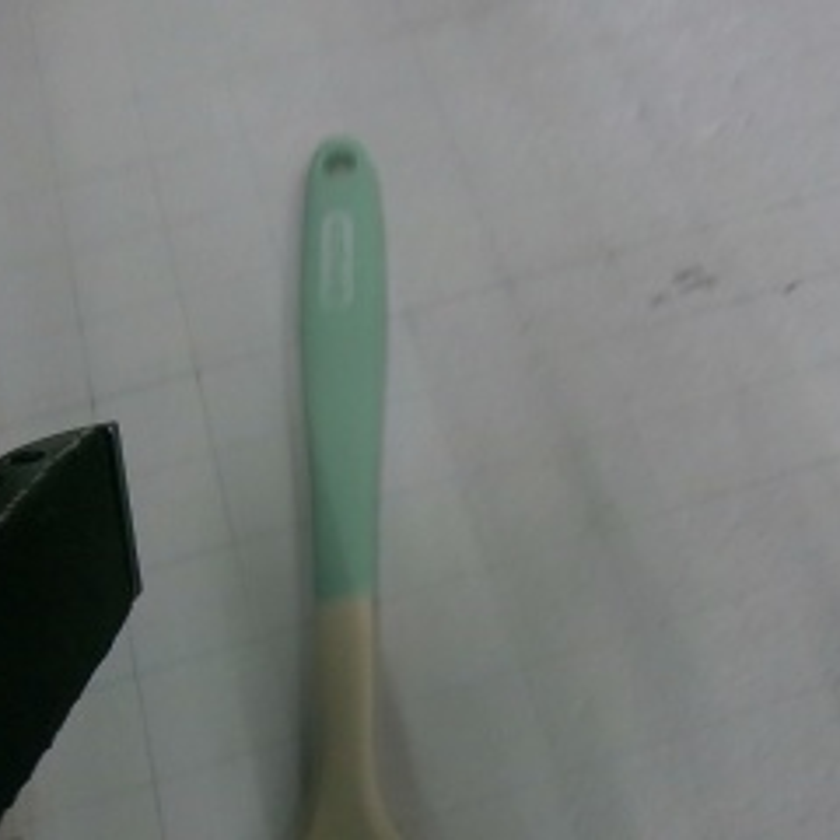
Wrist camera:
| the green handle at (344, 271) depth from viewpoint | 7 inches |
